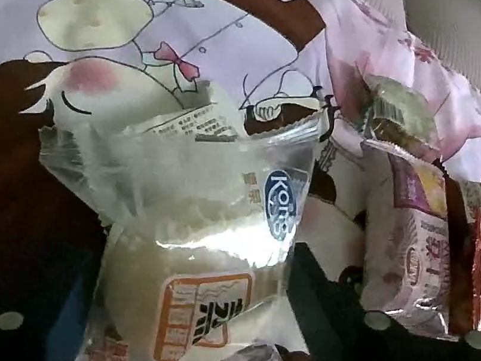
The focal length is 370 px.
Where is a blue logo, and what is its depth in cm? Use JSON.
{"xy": [278, 191], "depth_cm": 9.9}
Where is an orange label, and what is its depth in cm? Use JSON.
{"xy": [198, 307], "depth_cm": 8.6}
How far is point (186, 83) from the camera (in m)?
0.184
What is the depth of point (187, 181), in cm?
9.2
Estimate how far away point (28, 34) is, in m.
0.175
